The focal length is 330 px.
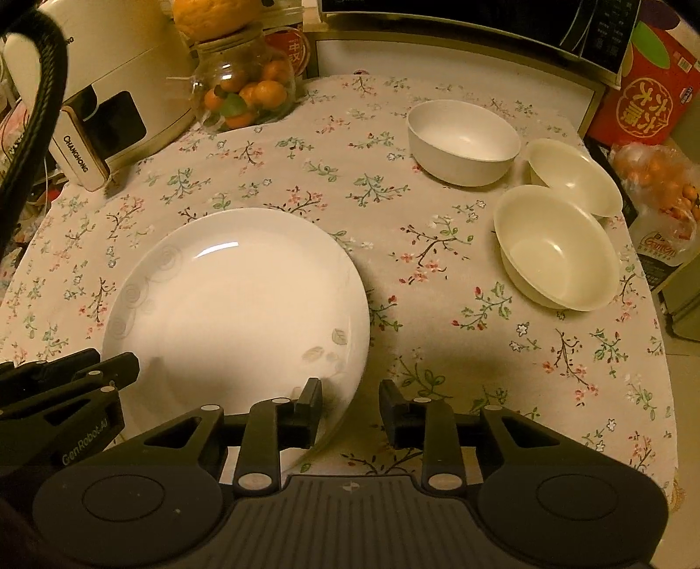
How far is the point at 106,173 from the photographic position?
265 millimetres

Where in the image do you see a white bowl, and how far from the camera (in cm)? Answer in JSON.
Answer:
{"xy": [463, 140], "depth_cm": 30.1}

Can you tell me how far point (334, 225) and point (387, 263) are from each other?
0.184 ft

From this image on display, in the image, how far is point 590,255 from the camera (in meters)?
0.21

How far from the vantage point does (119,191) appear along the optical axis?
0.958 ft

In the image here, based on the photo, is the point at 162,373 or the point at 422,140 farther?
the point at 422,140

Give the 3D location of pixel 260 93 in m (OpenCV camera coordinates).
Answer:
(-0.106, -0.248, 0.302)

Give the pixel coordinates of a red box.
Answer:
[647, 96]

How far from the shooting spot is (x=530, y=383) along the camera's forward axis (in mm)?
191

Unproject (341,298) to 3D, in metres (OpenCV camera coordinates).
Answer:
(-0.006, -0.005, 0.179)

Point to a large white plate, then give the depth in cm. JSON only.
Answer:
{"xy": [236, 301], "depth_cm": 20.0}

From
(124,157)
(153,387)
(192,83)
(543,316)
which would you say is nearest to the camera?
(153,387)

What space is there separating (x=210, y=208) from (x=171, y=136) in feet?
0.60

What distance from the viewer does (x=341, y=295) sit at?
180 millimetres

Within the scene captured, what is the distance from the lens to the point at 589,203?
0.874 feet

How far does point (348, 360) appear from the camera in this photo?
153 mm

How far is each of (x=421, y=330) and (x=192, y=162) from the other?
29.4 centimetres

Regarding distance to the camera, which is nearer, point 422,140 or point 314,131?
point 422,140

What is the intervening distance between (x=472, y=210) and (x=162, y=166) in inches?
13.23

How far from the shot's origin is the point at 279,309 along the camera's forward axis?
0.20 metres
